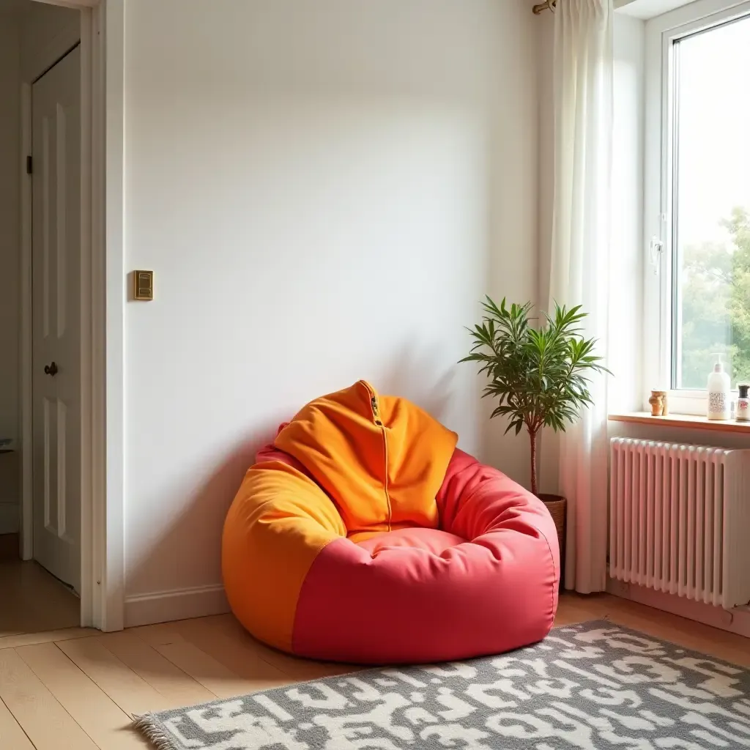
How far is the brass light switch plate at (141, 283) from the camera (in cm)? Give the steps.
Edges: (143, 270), (143, 301)
Physical span ≈ 11.1 cm
Span in the image = 301 − 270 = 31 px
Focal length ≈ 870 px
Depth = focal length × physical span ÷ span in the image = 870 × 11.1 ÷ 31 = 311.5 cm
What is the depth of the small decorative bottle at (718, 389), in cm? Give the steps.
Edges: (719, 357), (718, 420)
Physical span ≈ 23.6 cm
Span in the image = √((719 − 718)² + (420 − 357)²) = 63 px
Depth = focal length × physical span ÷ span in the image = 870 × 23.6 ÷ 63 = 325.9 cm
